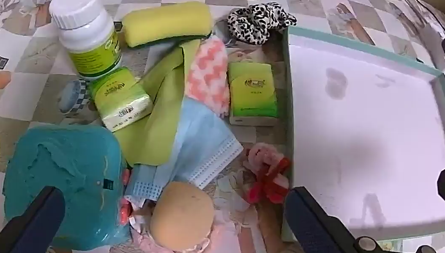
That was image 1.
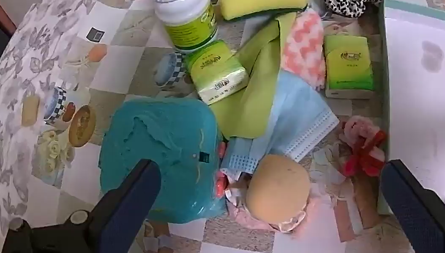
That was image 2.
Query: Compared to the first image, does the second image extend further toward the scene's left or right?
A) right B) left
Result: B)
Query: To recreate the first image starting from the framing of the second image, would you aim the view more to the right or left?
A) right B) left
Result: A)
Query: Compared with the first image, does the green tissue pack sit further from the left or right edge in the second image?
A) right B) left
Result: B)
